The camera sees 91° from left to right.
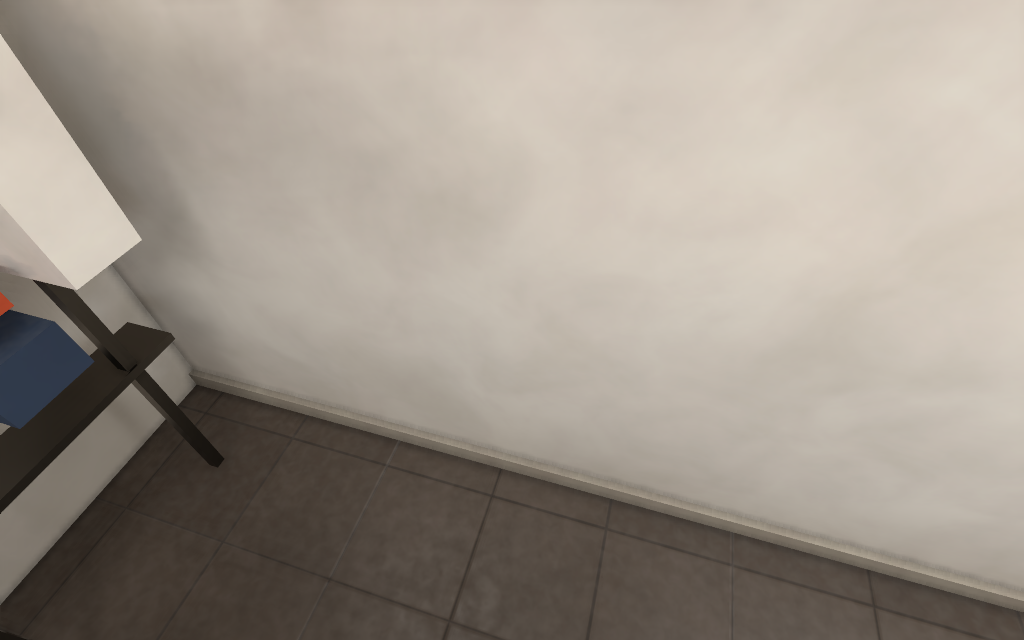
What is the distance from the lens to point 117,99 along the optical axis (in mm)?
1264

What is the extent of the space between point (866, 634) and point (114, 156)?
2.724m

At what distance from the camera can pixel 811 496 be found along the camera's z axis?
1.602 meters

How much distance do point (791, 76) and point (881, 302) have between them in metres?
0.532

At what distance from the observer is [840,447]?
1396mm

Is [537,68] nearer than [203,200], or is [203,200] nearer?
[537,68]

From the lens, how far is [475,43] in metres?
0.911

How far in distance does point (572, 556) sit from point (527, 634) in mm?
294

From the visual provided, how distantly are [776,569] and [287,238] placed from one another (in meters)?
1.959

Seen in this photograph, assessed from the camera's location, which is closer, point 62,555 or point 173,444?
point 62,555

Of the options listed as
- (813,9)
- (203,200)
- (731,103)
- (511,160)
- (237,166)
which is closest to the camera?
(813,9)

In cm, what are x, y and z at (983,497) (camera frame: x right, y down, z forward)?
(128.7, 48.5, 137.0)

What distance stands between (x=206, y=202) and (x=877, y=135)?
1607mm

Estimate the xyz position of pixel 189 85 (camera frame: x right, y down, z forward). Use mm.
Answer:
(-750, -545, 1167)

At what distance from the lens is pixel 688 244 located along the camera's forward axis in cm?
107.8

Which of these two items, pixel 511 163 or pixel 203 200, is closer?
pixel 511 163

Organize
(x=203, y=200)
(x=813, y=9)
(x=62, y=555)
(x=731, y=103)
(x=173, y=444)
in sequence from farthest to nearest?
(x=173, y=444)
(x=62, y=555)
(x=203, y=200)
(x=731, y=103)
(x=813, y=9)

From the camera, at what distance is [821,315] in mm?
1107

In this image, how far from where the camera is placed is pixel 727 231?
3.378 ft

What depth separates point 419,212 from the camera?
123.7 cm

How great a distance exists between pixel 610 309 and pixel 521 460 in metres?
0.933

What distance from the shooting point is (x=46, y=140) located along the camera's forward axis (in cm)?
106.7

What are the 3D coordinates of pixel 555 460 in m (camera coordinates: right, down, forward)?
(0.167, 0.539, 1.925)
